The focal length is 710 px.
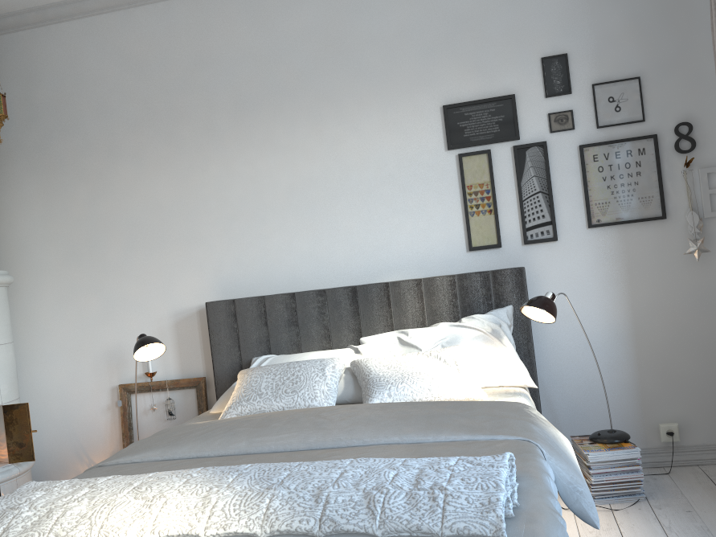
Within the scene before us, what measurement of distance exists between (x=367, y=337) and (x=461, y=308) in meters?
0.50

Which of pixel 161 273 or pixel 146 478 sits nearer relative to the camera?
pixel 146 478

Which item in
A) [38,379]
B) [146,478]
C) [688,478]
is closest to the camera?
[146,478]

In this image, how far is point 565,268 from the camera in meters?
3.59

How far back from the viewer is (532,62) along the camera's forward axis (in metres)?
3.60

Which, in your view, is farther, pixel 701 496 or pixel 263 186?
pixel 263 186

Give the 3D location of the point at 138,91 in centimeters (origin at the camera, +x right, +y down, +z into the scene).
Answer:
(-124, -101, 405)

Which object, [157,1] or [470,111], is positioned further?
[157,1]

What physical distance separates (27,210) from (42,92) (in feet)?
2.29

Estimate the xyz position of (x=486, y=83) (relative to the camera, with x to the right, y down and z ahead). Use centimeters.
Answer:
(66, -95, 365)

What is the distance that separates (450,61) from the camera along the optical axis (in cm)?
369

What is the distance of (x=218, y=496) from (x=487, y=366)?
5.57ft

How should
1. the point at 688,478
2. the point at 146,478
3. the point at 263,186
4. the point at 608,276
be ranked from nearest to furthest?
the point at 146,478 → the point at 688,478 → the point at 608,276 → the point at 263,186

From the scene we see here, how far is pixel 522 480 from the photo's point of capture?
1835mm

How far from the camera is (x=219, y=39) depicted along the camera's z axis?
12.9 feet

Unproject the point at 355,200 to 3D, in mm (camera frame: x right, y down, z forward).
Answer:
(-13, -362, 3801)

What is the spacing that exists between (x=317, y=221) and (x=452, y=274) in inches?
31.1

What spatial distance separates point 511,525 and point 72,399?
10.8 ft

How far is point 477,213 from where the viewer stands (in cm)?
366

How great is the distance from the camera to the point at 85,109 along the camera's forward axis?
4.12 m

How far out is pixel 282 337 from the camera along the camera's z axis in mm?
3726

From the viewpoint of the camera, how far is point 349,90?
12.5 ft

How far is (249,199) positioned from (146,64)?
0.98 metres
